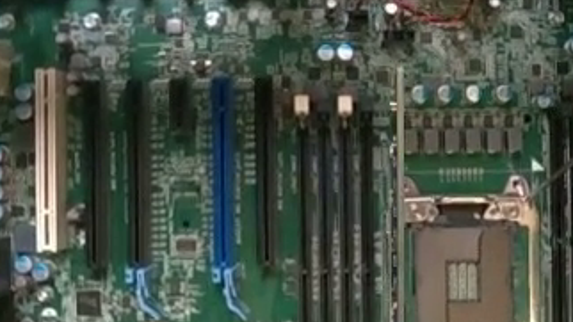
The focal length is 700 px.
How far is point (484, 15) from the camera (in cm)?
34.9
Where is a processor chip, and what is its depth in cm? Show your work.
Pixel: (463, 262)
Endpoints: (415, 282), (511, 282)
Apparent span = 511 - 415 = 96 px
True span: about 4.8 cm
Distance = focal length * true span / apparent span = 700 * 4.8 / 96 = 35.0 cm
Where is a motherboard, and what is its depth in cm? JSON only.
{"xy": [278, 209], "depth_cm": 34.4}
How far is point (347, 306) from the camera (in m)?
0.34
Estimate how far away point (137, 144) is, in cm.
33.4
